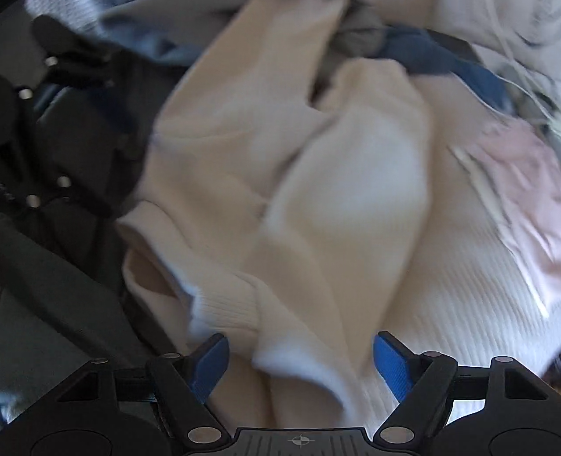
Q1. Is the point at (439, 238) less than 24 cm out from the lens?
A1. no

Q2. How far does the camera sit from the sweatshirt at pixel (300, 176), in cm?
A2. The camera is 29 cm from the sweatshirt at pixel (300, 176).

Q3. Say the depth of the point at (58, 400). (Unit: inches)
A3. The camera is 2 in from the point at (58, 400).

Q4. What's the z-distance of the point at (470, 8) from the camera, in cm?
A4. I'd estimate 51 cm.

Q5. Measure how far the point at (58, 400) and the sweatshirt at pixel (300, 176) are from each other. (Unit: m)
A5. They're about 0.26 m apart.

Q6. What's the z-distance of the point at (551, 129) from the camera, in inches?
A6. Its depth is about 17 in.

